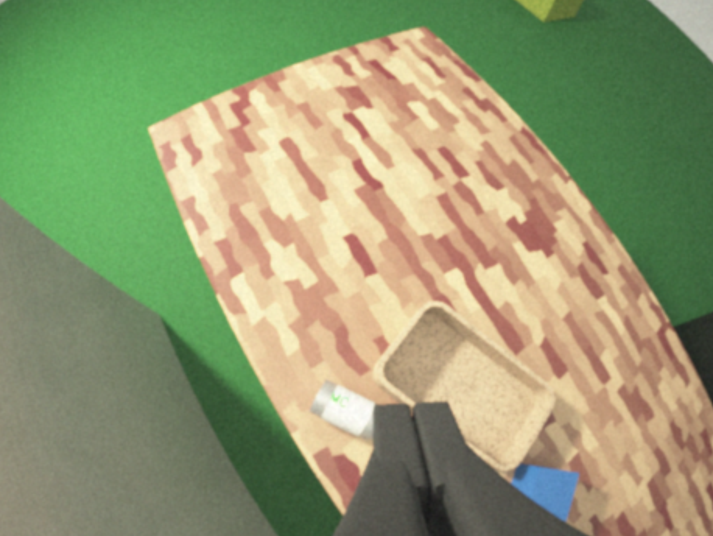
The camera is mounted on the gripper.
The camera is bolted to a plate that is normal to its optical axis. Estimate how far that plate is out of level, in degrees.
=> 21°
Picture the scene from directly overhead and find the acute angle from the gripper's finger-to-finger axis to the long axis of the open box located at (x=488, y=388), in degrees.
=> 40°
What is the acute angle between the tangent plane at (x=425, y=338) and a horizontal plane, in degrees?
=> 0°
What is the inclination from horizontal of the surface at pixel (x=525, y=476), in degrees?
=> 90°
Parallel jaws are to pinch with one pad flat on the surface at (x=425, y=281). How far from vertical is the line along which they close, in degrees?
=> 0°
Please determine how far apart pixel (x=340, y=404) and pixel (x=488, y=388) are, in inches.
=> 8 inches
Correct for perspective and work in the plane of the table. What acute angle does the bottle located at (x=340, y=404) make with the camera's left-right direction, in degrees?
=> 26°
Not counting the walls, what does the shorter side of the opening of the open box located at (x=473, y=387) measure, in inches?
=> 4 inches
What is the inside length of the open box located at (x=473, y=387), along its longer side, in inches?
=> 8 inches
